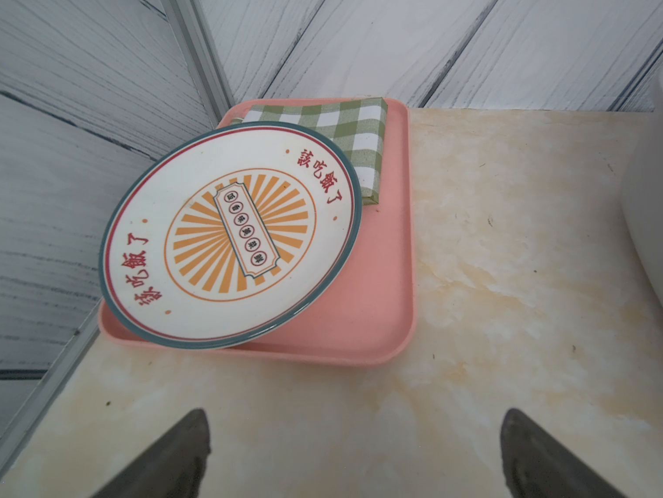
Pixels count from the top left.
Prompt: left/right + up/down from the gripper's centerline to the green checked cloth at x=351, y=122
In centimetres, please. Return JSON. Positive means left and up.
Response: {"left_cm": -1, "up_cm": 6}

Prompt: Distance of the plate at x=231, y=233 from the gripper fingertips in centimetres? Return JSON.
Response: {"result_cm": 18}

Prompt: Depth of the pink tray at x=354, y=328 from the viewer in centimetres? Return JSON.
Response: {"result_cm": 20}

